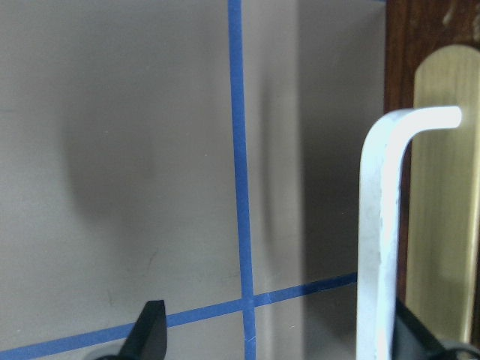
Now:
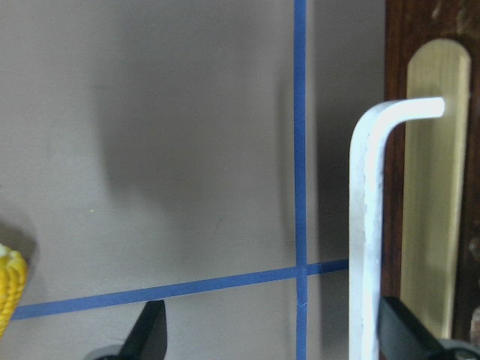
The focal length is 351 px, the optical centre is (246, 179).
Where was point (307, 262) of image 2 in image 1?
[254, 292]
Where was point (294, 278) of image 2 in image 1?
[240, 311]
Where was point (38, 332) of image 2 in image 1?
out of view
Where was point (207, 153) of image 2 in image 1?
[135, 180]
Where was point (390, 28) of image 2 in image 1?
moved
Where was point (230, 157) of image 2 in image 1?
[163, 184]
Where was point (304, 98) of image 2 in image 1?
[244, 118]
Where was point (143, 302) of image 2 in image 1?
[66, 353]
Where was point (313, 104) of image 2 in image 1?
[253, 124]
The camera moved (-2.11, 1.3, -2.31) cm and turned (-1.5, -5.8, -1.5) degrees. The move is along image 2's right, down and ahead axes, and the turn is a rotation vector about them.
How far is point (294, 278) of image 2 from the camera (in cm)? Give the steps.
In image 1: (240, 311)
Lens distortion: small
Without the rotation = (240, 311) rotated by (1.5, 5.8, 1.5) degrees = (272, 301)
Shift in y = 301 - 278 = 23 px
Pixels from centre = 301 - 179 = 122 px
Depth = (focal length * move down - pixels from centre * move ahead) / shift = (351 * 1.3 - 122 * (-2.31)) / 23 = (456.3 - (-281.82)) / 23 = 738.12 / 23 = 32.1 cm
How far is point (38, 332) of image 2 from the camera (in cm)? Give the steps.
In image 1: out of view, so can't triangulate
Estimated depth: about 26.5 cm
